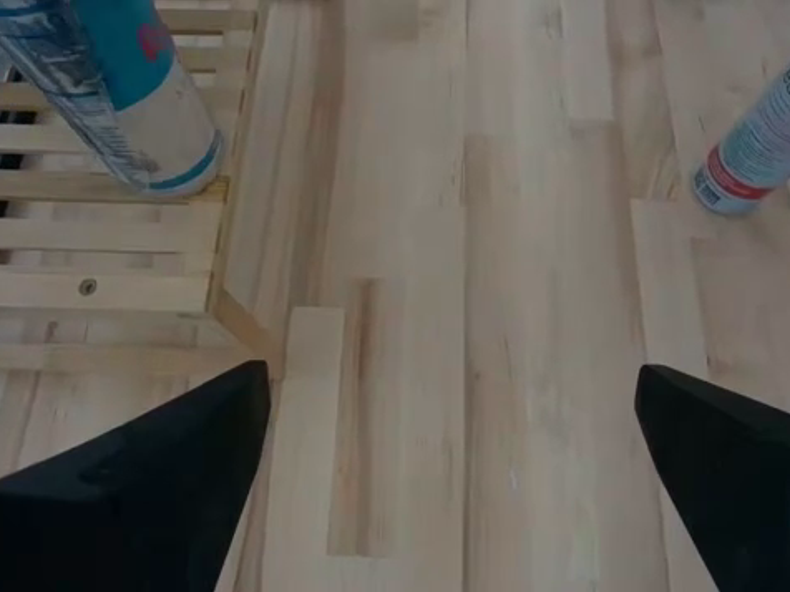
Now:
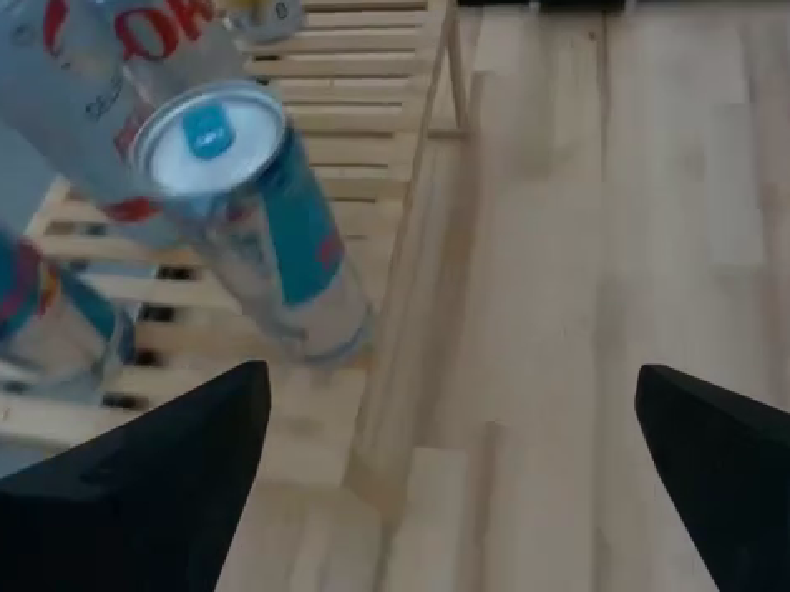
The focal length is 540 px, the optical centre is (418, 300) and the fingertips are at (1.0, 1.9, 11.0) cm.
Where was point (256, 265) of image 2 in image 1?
[74, 66]
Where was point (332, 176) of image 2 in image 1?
[171, 7]
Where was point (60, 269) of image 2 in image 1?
out of view
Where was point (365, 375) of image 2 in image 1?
[222, 206]
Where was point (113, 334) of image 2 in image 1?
out of view
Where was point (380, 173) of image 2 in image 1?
[224, 4]
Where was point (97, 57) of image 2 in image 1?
out of view
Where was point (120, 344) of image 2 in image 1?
out of view
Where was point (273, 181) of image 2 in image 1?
out of view
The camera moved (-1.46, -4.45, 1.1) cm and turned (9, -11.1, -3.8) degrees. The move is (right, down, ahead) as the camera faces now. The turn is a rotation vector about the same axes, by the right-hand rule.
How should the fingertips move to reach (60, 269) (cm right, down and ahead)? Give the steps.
Same point in image 1: out of view, so can't triangulate
Depth ≈ 25.2 cm
Right of the camera ≈ -16.9 cm
Down from the camera ≈ -1.5 cm
From the fingertips = (right, down, depth) - fingertips = (-16.9, -1.5, 25.2) - (1.0, 1.9, 11.0) = (-17.9, -3.4, 14.2) cm
Between the fingers? no
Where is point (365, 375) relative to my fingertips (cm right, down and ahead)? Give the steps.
Same point in image 1: (222, 206)
Lens distortion: small
With the camera's turn undone = (222, 206) rotated by (-9, 11.1, 3.8) degrees = (340, 286)
Parallax in y = 286 - 375 = -89 px
Pixels from centre = 286 - 300 = -14 px
Depth = (focal length * move down - pixels from centre * move ahead) / parallax = (540 * (-4.45) - (-14) * 1.1) / (-89) = (-2403 - (-15.4)) / (-89) = -2387.6 / (-89) = 26.8 cm
Right of the camera = (x - centre x) * depth / focal length = (365 - 418) * 26.8 / 540 = -2.6 cm
Down from the camera = (y - centre y) * depth / focal length = (375 - 300) * 26.8 / 540 = 3.7 cm
From the fingertips = (right, down, depth) - fingertips = (-2.6, 3.7, 26.8) - (1.0, 1.9, 11.0) = (-3.6, 1.8, 15.8) cm
Between the fingers? no
